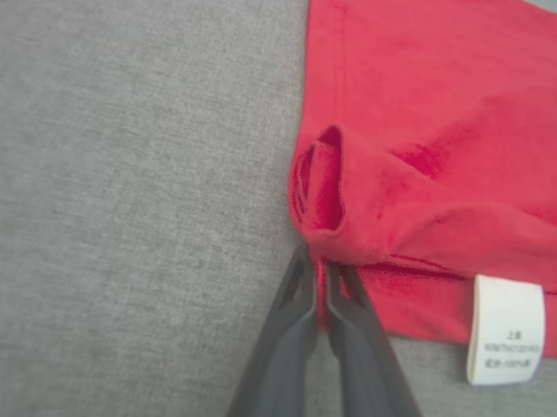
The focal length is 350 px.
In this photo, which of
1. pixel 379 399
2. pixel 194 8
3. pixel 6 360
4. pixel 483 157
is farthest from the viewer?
pixel 194 8

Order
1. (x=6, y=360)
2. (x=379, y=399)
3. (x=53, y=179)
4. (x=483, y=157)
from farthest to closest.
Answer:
(x=483, y=157) > (x=53, y=179) > (x=6, y=360) > (x=379, y=399)

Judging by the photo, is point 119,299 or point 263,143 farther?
point 263,143

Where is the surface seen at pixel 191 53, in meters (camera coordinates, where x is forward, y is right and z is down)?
(0.136, -0.033, -0.059)

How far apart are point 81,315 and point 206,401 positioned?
3.7 centimetres

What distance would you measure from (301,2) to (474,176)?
116mm

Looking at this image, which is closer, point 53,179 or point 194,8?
point 53,179

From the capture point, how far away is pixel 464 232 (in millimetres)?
95

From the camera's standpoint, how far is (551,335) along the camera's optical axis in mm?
97

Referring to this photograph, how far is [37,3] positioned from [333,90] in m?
0.116

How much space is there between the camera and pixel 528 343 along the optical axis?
0.091m

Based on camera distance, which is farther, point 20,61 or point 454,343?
point 20,61

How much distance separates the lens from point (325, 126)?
0.406ft

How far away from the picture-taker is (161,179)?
11.0 cm

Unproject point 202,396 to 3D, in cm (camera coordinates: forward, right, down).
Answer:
(8.6, -1.8, 4.5)

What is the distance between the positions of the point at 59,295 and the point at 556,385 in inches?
5.75

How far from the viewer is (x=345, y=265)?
0.296ft

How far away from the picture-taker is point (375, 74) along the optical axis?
0.142 meters

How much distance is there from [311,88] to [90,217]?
0.086 metres

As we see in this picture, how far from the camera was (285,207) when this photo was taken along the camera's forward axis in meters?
0.111

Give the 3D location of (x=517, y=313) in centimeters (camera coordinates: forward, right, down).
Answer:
(9.2, 6.9, 3.1)

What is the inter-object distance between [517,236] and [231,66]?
0.116 m

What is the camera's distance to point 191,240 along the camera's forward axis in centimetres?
10.3
